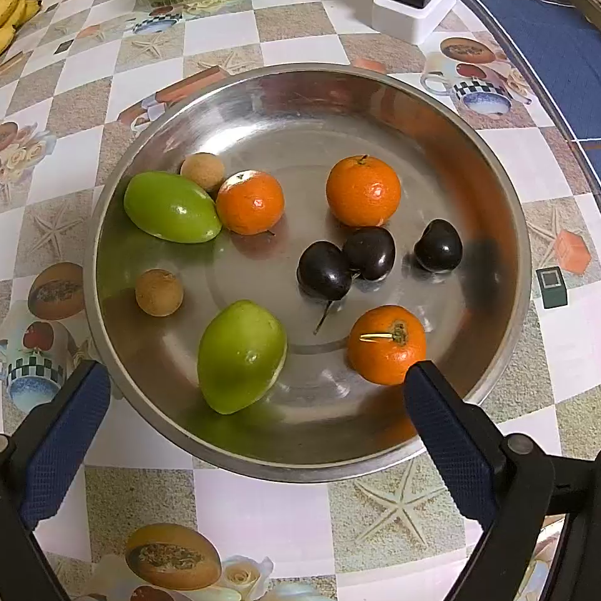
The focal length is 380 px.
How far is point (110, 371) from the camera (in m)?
0.17
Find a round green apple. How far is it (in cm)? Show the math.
Pixel: (243, 346)
Endpoints: (207, 326), (269, 388)
Size in pixels = √((269 − 207)² + (388 − 326)²) = 88 px
Real size ≈ 4.0 cm
Depth = focal length × real size ÷ size in pixels = 380 × 4.0 ÷ 88 = 17.3 cm
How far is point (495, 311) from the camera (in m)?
0.16
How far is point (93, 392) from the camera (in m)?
0.10
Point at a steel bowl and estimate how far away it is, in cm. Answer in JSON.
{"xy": [288, 121], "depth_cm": 24.2}
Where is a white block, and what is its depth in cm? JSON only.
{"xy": [413, 25], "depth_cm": 25.1}
